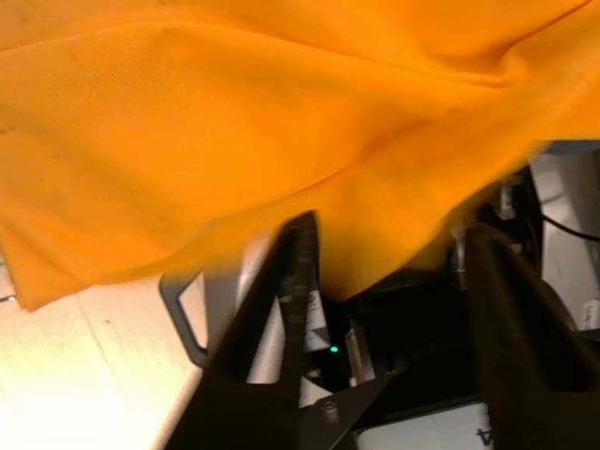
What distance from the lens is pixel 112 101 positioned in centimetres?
14.8

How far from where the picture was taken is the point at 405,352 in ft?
1.171

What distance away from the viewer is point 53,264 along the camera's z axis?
18.4cm

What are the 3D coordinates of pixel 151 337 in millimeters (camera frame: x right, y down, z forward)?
(-280, 214, 984)

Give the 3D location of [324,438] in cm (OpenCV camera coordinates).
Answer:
(1.5, 12.9, 29.8)

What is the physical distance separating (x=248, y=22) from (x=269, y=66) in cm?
1.2

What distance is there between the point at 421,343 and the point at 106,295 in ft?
2.332

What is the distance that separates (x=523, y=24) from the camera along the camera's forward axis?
142 mm

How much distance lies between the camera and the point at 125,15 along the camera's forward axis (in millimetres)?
139

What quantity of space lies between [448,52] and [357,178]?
0.150ft

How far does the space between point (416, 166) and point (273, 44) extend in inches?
2.09

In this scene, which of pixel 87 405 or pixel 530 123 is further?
pixel 87 405

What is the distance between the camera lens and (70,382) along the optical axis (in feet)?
3.343

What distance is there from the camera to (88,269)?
18.3 centimetres

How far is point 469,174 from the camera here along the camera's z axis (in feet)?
0.479

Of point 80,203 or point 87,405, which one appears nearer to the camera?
point 80,203
